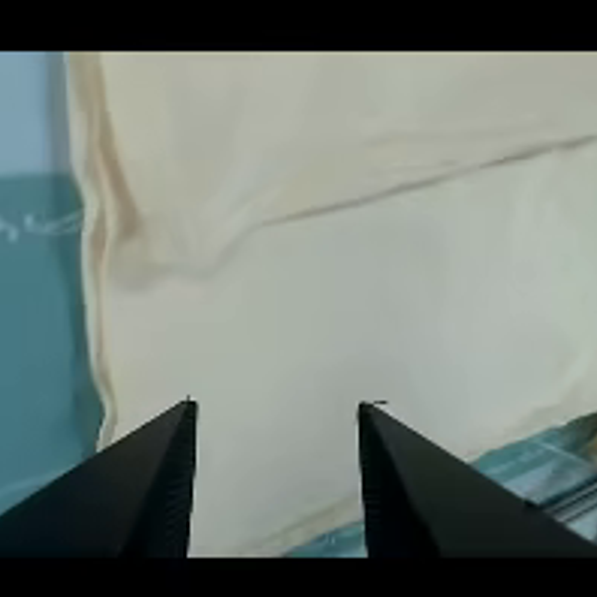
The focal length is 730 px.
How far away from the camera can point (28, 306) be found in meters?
0.25

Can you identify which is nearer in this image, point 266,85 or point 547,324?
point 266,85

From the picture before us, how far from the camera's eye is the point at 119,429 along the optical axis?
0.984 feet

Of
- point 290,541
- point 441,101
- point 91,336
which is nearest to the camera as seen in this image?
point 91,336

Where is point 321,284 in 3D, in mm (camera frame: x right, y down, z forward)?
(10, -6, 334)

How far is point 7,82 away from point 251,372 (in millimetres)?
164

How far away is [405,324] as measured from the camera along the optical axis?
0.38 m

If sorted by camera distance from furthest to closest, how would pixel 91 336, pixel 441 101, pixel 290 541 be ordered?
1. pixel 290 541
2. pixel 441 101
3. pixel 91 336

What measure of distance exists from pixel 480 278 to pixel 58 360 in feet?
0.78

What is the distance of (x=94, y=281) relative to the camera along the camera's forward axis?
0.869 ft

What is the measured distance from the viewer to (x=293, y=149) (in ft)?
0.96

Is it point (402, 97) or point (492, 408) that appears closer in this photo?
point (402, 97)

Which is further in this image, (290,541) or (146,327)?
(290,541)

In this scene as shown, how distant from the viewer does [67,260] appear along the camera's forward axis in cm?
25.4

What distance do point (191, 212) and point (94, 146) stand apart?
4.7cm

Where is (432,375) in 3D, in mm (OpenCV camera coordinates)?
(78, 45, 420)

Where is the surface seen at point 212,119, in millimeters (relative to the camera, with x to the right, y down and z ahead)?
(-31, -66, 266)

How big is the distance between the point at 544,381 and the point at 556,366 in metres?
0.01

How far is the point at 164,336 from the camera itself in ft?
0.96

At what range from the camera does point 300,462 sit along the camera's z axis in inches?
15.00

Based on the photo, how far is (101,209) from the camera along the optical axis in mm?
254

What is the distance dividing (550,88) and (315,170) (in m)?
0.15

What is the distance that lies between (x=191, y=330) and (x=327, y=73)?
0.12m
